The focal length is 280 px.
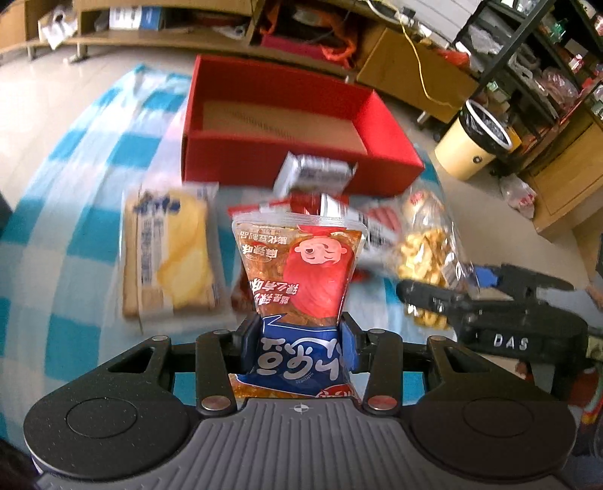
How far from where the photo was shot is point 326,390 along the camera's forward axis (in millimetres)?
117

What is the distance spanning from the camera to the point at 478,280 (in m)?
0.210

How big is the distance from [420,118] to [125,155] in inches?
46.08

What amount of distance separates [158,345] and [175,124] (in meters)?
0.308

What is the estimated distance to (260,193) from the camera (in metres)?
0.293

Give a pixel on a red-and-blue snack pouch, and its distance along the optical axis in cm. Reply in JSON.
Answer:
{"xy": [302, 271], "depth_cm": 14.1}

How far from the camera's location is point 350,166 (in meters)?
0.287

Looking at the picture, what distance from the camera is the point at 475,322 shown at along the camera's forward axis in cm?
13.0

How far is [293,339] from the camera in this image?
0.126 m

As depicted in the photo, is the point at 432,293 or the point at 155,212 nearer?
the point at 432,293

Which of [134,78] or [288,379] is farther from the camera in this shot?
[134,78]

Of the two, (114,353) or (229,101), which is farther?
(229,101)

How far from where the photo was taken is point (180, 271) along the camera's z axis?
0.195m

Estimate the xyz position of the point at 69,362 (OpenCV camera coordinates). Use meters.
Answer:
(-0.187, 0.087, 0.158)

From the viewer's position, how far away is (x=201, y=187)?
10.50 inches

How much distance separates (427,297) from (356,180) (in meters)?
0.187

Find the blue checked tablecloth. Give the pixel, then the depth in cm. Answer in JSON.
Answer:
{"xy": [75, 241], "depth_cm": 19.8}

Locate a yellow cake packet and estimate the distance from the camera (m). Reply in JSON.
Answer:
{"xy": [172, 256], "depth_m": 0.199}

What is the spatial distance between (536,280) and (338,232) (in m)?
0.182

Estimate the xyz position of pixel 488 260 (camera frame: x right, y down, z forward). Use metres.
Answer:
(0.683, 0.019, 0.863)
